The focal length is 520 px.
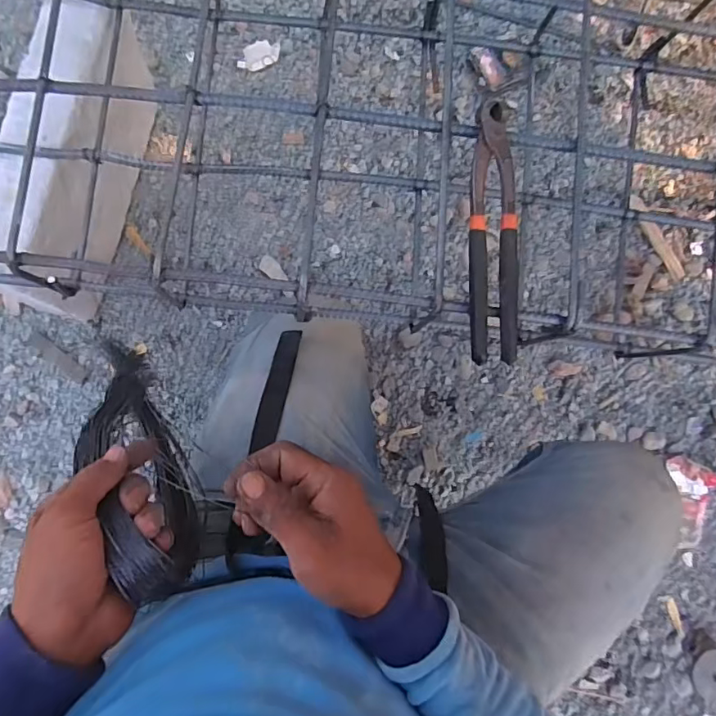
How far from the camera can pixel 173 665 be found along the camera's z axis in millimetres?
297

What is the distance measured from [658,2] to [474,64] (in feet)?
1.134

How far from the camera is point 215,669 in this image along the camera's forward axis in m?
0.292

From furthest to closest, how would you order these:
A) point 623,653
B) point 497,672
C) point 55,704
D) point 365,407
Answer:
point 623,653
point 365,407
point 497,672
point 55,704

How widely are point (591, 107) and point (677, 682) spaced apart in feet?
2.850

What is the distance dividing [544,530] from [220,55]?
0.795 metres

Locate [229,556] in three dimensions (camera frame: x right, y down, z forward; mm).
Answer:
(-100, 154, 398)

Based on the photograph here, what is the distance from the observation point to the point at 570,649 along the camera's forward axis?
46.7cm

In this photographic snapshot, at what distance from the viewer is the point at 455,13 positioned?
85.3 centimetres

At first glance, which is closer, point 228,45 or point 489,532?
point 489,532

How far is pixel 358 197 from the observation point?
79.4cm

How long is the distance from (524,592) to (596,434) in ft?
1.337

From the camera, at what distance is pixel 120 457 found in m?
0.337

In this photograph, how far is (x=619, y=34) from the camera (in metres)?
0.889

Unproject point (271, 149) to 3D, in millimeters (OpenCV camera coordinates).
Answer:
(-134, -318, 789)

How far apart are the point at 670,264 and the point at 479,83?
1.341 feet

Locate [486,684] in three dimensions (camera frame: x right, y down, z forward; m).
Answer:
(0.077, 0.198, 0.322)

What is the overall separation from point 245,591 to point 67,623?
112mm

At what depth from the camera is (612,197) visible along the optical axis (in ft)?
2.758

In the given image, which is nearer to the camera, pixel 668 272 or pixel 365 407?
pixel 365 407

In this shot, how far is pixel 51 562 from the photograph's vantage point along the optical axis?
0.283 metres

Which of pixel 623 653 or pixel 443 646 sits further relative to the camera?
pixel 623 653

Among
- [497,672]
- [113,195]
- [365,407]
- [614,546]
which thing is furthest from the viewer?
[113,195]
